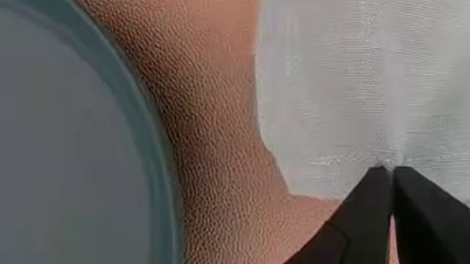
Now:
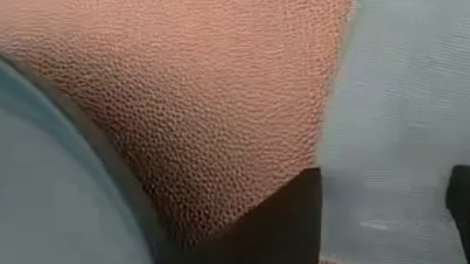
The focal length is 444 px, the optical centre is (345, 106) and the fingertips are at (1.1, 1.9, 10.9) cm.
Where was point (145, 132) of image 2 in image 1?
[145, 40]
